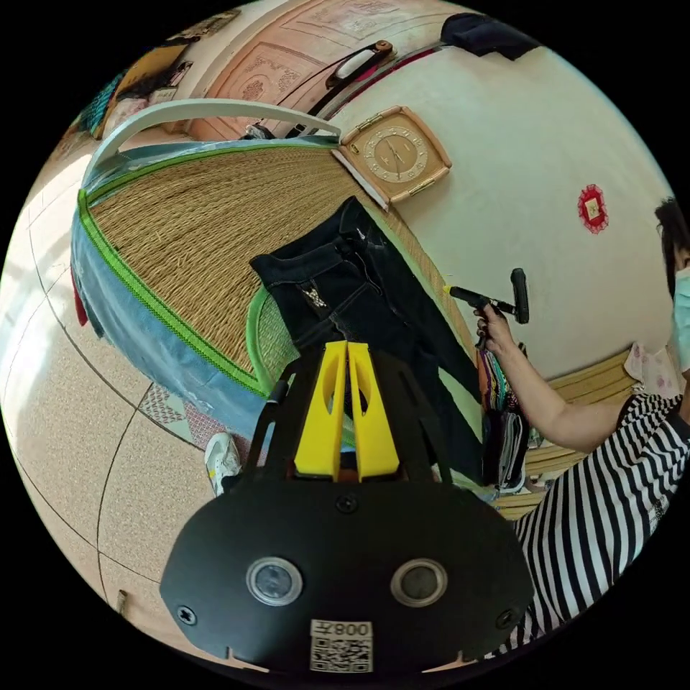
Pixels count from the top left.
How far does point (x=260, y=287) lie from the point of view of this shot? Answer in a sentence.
The depth at point (x=260, y=287) is 240 mm.
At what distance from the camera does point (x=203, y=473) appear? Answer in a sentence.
Point (x=203, y=473) lies at roughly 510 mm from the camera.
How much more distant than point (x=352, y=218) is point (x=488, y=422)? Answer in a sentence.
In this image, point (x=488, y=422) is behind point (x=352, y=218) by roughly 500 mm.
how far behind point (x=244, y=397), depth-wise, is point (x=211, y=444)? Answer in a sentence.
Point (x=211, y=444) is farther from the camera than point (x=244, y=397) by 336 mm.
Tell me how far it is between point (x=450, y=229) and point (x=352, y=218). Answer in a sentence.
Between point (x=450, y=229) and point (x=352, y=218), the distance is 685 mm.
